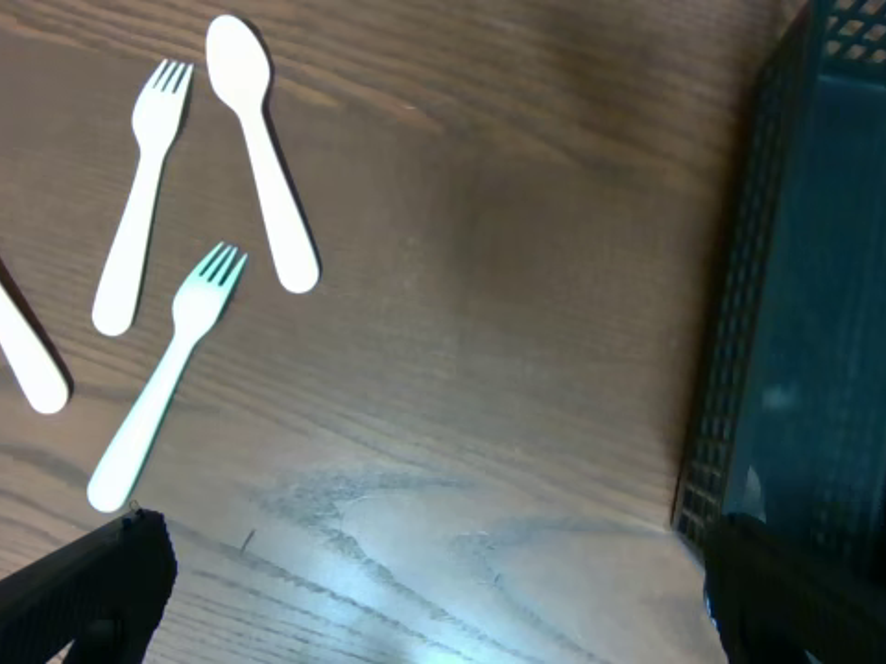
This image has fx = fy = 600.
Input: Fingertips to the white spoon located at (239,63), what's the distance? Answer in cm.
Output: 32.2 centimeters
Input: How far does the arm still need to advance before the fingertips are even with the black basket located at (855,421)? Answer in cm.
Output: 18.5 centimeters
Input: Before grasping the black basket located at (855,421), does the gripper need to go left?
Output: No
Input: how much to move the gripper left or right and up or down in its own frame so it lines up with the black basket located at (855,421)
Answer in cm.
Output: Right by 22.0 centimeters, down by 10.4 centimeters
